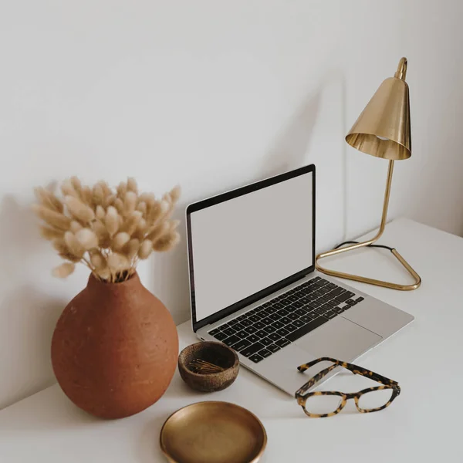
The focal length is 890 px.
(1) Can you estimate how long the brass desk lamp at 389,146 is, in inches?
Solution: Around 15.6 in
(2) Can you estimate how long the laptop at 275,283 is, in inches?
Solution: Around 14.1 in
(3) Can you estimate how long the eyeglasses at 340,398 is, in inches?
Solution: Around 6.0 in
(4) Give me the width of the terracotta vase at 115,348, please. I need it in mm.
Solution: Around 185 mm
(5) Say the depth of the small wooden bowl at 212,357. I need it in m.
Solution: Around 1.347 m
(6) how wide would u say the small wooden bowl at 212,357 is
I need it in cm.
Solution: Around 9.0 cm
